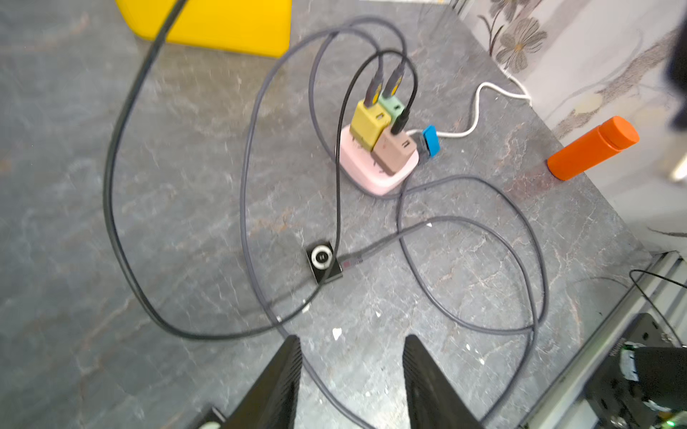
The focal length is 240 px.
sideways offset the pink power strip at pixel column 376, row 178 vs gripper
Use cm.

3 centimetres right

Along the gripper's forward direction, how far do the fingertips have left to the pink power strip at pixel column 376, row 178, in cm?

22 centimetres

